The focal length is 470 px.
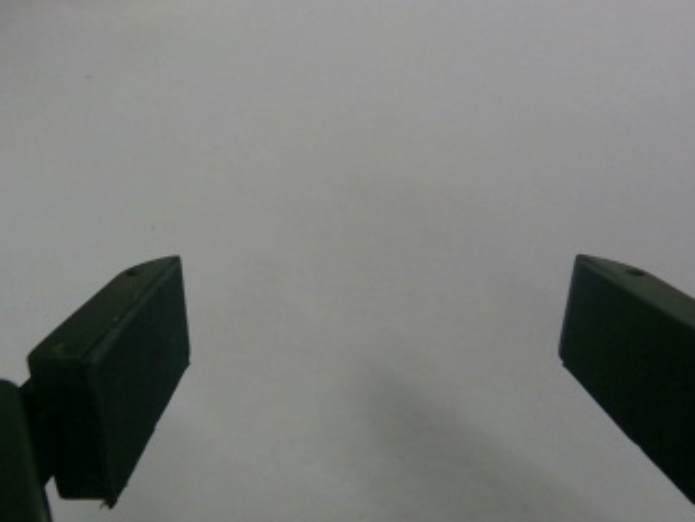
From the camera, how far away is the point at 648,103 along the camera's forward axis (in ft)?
0.721

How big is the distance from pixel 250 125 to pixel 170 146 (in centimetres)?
3.8

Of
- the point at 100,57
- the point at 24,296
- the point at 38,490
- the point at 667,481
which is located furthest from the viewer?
the point at 100,57

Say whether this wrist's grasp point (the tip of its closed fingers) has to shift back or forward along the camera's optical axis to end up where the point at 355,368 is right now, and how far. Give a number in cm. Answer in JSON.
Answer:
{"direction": "forward", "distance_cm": 3.9}

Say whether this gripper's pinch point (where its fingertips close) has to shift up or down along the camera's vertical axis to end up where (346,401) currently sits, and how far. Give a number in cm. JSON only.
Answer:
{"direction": "down", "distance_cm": 3.5}

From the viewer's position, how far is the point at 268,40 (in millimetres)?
258

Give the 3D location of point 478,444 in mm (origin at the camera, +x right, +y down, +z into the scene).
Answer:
(38, 54, 139)

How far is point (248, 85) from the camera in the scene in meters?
0.235

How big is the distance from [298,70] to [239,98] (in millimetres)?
35

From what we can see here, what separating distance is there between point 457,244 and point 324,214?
0.172 ft

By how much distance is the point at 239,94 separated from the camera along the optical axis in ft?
0.760

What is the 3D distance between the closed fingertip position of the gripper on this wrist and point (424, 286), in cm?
6.0

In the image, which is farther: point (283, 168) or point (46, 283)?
point (283, 168)

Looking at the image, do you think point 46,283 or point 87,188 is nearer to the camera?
point 46,283

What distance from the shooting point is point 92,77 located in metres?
0.244

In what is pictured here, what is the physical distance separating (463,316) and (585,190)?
79 millimetres

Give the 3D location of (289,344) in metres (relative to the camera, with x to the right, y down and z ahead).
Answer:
(-0.019, 0.028, 0.157)

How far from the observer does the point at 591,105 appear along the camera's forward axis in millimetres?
220

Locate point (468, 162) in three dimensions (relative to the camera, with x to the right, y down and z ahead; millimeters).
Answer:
(51, -42, 202)

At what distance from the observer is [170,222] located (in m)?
0.187

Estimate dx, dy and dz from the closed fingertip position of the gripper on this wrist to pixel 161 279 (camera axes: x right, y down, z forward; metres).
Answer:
(-0.039, -0.005, -0.027)

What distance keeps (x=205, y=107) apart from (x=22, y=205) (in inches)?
3.62

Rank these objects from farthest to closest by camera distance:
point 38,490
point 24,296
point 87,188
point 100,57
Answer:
point 100,57 > point 87,188 > point 24,296 > point 38,490

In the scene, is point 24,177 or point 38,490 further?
point 24,177

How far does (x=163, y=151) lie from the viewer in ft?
0.691

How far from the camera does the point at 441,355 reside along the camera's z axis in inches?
6.06

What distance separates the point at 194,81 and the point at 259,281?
0.129 meters
